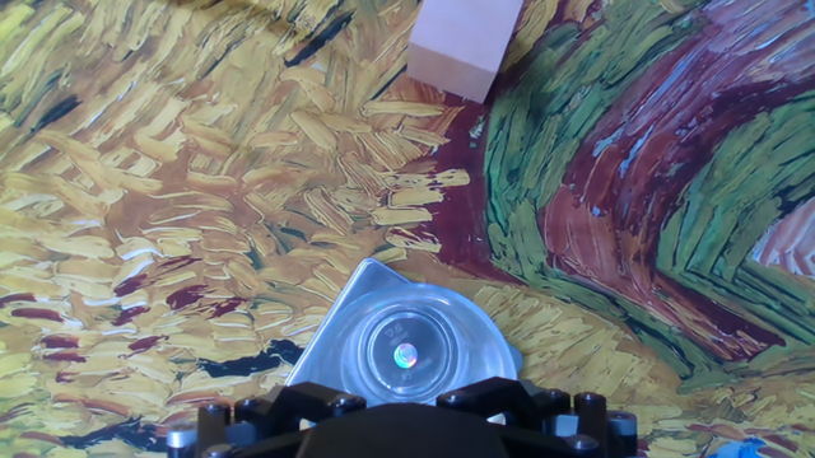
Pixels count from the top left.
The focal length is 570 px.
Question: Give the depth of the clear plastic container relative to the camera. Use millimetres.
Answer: 383

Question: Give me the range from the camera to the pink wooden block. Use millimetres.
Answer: 354

